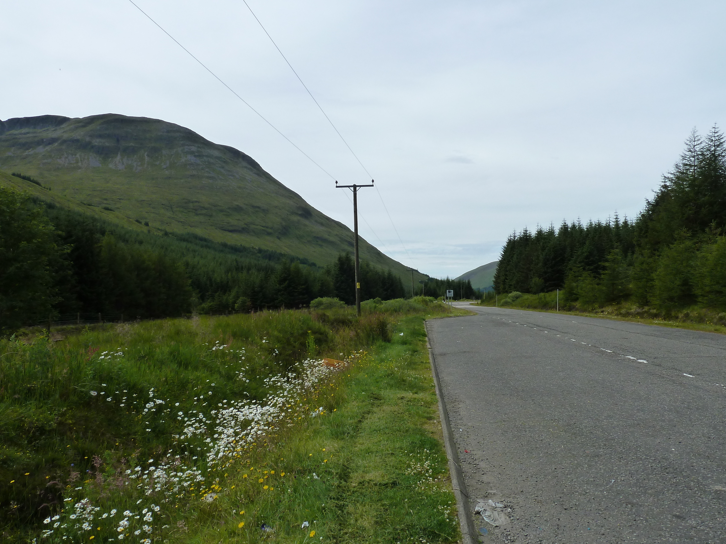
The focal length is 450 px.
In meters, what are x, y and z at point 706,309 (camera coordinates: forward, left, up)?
(24.73, -19.16, -2.12)

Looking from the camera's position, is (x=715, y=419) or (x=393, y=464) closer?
(x=393, y=464)

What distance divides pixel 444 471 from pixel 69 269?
4815 cm

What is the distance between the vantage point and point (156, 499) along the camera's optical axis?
5073 mm

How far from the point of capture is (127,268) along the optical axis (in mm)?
57500

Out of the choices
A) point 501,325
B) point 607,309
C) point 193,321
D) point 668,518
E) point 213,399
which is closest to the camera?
point 668,518

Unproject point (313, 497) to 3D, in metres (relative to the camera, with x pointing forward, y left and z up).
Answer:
(3.98, 0.44, -2.00)

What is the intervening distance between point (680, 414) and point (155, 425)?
308 inches

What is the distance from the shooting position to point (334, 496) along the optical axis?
158 inches

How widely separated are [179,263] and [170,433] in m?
72.0

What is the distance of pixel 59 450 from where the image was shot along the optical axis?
5.78m

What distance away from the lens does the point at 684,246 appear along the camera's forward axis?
29125 mm

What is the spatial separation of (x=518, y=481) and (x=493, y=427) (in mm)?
1825

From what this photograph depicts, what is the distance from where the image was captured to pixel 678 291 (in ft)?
90.5

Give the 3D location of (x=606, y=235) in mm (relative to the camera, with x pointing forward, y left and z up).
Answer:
(71059, -38830, 5774)

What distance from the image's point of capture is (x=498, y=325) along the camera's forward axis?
1001 inches

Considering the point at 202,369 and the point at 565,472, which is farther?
the point at 202,369

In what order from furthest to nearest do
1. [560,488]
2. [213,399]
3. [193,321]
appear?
[193,321] > [213,399] > [560,488]

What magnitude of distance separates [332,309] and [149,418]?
1777cm

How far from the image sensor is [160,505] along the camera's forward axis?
4.93m

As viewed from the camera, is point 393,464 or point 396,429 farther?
point 396,429

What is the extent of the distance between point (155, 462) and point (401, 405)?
12.4 feet

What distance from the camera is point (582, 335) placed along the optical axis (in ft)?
56.9
